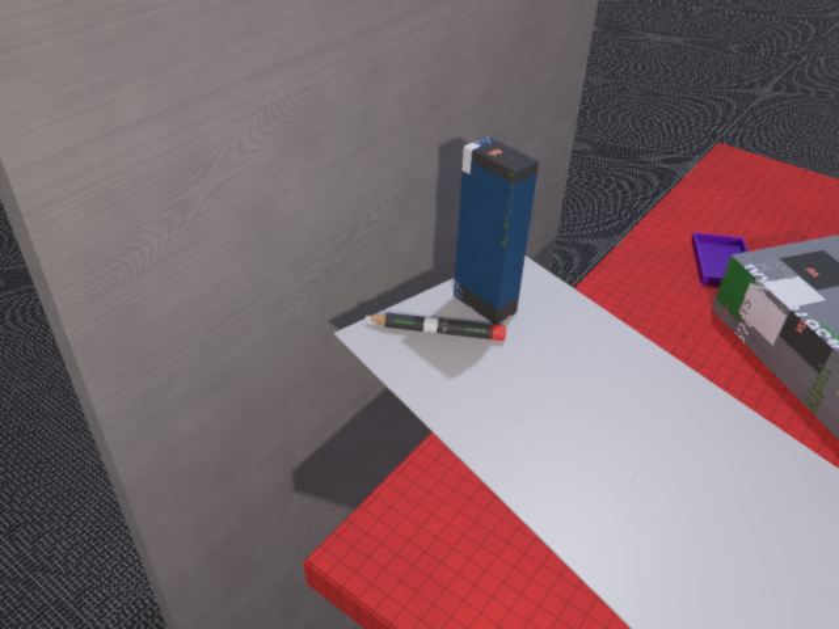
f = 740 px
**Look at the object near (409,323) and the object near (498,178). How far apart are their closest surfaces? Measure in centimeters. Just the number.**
0.9

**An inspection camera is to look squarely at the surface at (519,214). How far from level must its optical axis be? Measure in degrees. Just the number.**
0

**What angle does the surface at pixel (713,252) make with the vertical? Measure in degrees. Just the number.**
90

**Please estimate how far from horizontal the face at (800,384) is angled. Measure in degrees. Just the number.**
90

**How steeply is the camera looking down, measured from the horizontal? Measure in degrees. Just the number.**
40

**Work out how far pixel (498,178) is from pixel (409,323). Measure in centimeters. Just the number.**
13.8

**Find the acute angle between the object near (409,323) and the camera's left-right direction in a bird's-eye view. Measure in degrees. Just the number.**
8

